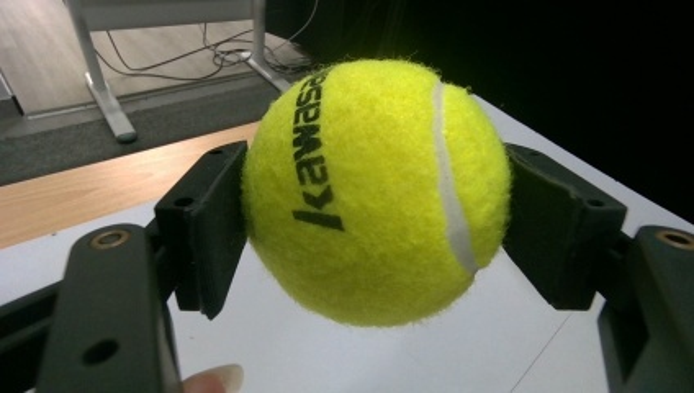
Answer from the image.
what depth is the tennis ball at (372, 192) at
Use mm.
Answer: 74 mm, roughly.
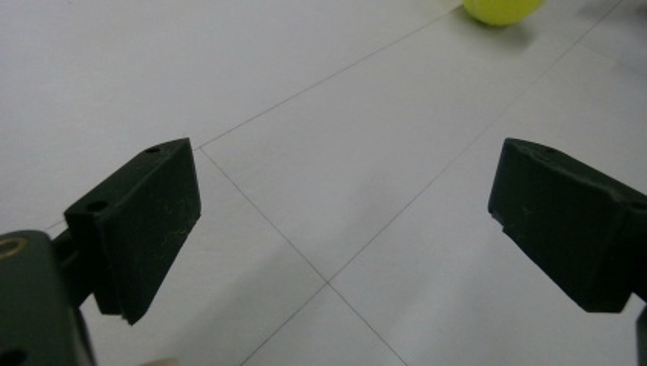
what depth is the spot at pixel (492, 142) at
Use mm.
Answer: 192 mm, roughly.
